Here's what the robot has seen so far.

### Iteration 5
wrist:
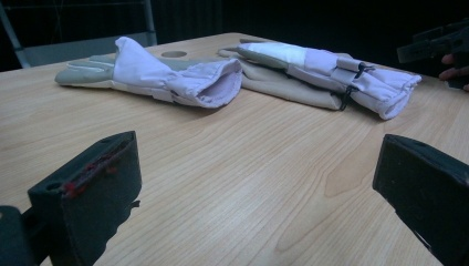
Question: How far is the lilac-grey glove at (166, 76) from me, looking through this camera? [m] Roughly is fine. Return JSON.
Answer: {"estimate_m": 0.28}

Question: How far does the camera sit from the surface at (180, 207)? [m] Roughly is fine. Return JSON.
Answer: {"estimate_m": 0.16}

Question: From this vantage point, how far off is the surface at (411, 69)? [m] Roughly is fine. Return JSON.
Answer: {"estimate_m": 0.45}

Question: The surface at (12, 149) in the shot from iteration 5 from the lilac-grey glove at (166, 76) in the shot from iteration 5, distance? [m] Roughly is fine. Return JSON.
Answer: {"estimate_m": 0.16}


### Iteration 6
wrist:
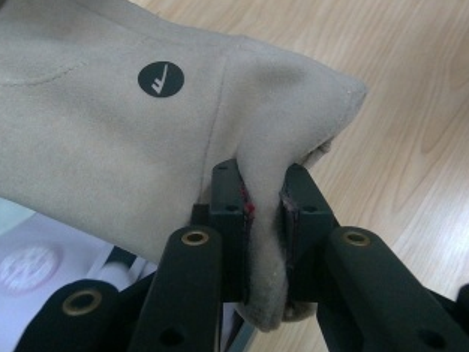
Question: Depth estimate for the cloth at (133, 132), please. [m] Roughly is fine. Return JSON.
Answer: {"estimate_m": 0.12}

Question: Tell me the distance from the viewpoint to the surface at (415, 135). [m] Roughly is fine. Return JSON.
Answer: {"estimate_m": 0.24}

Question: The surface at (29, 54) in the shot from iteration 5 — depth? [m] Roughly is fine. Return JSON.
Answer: {"estimate_m": 0.79}

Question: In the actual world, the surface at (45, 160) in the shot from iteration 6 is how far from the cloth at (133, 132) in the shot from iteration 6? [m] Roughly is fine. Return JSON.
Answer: {"estimate_m": 0.03}

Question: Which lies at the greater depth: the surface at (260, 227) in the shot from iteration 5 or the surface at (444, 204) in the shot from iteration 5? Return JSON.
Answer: {"estimate": "surface at (260, 227) in the shot from iteration 5"}

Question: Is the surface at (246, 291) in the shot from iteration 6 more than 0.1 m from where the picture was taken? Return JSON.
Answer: {"estimate": false}

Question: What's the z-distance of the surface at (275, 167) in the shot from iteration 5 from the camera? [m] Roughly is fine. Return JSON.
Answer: {"estimate_m": 0.20}

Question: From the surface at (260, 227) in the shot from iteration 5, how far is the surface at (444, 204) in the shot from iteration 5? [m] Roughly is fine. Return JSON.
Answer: {"estimate_m": 0.11}

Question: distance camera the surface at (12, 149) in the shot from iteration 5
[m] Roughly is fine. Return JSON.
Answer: {"estimate_m": 0.21}

